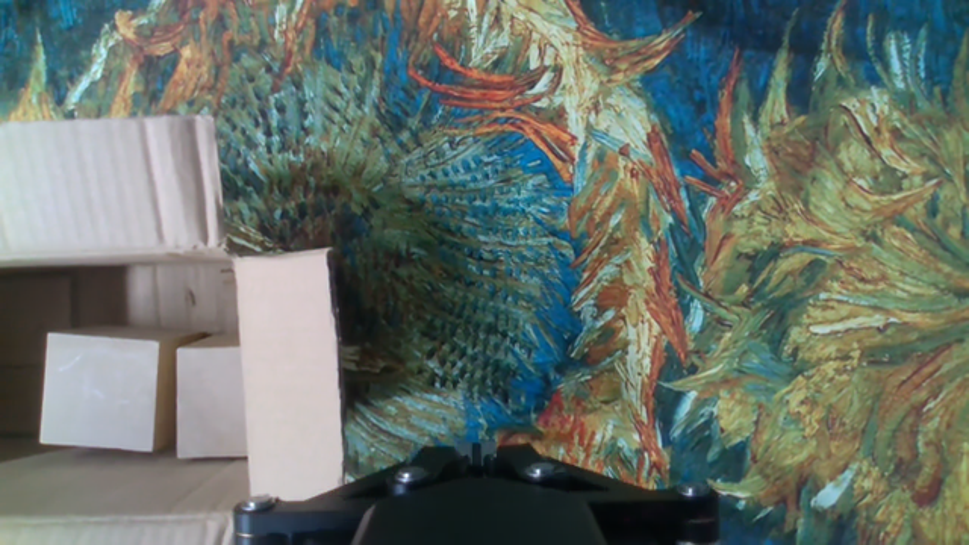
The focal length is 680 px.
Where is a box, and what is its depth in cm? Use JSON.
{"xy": [209, 362], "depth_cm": 35.5}
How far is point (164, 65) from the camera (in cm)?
42.5
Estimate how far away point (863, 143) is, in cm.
42.9
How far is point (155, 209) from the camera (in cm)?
27.6
